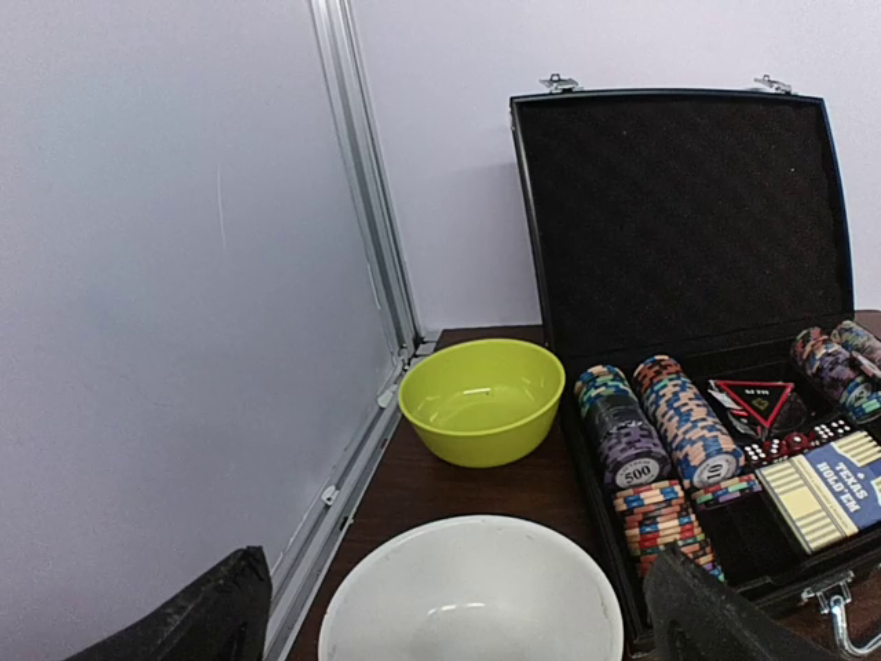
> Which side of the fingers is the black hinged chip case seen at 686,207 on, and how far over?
right: 17.3 cm
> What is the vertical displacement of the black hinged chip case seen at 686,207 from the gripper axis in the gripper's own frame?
up: 5.0 cm
